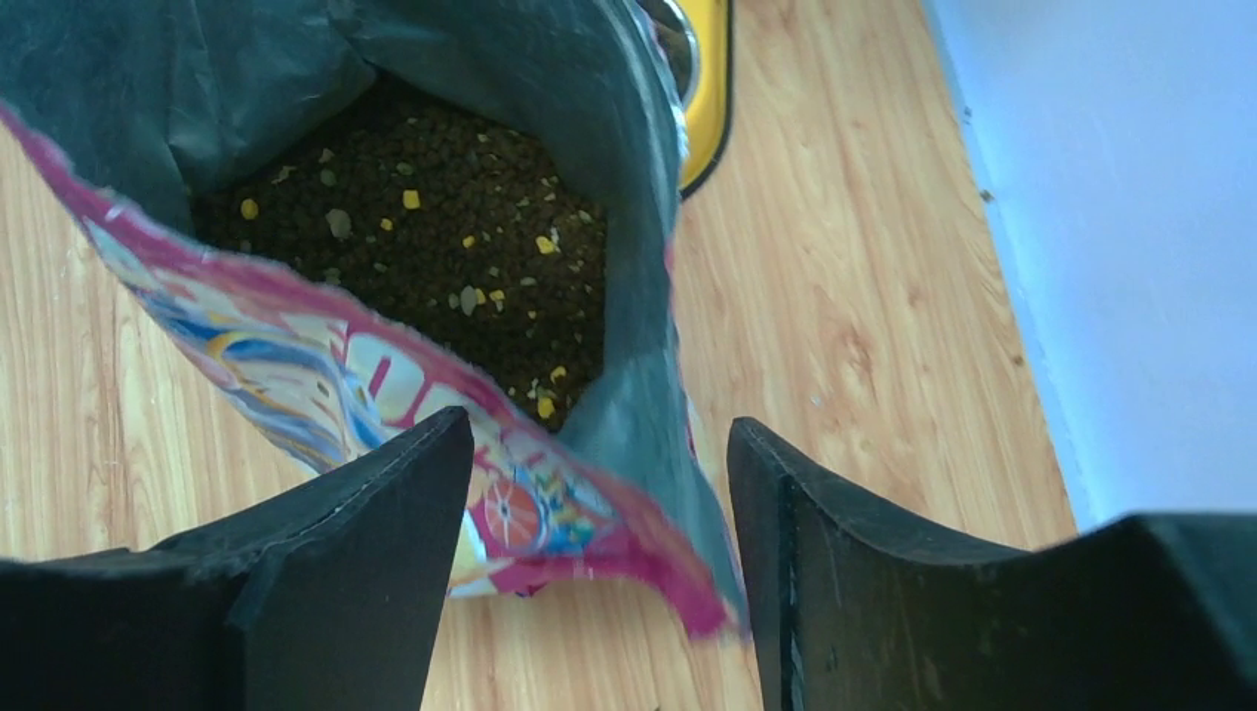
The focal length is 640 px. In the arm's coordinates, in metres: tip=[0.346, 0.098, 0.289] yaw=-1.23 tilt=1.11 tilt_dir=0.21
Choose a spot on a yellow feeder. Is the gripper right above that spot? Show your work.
Yellow feeder: at (709, 48)
Spot straight below the gripper: (507, 466)
Gap right in the picture: about 0.130 m
Gap up in the picture: about 0.298 m
Picture right, in the arm's axes = (cos(yaw), sin(yaw)) = (cos(-1.23), sin(-1.23)) = (0.334, -0.942)
Picture up, in the arm's axes = (-sin(yaw), cos(yaw)) = (0.942, 0.334)
Move = gap right * picture right + gap up * picture up = 0.130 * (0.334, -0.942) + 0.298 * (0.942, 0.334) = (0.324, -0.023) m
Goal = tip + move = (0.346, 0.098) + (0.324, -0.023) = (0.670, 0.075) m
Distance to move = sqrt(0.324^2 + (-0.023)^2) = 0.325 m
Lined up (within 0.02 m)? 0.325 >= 0.02, so no
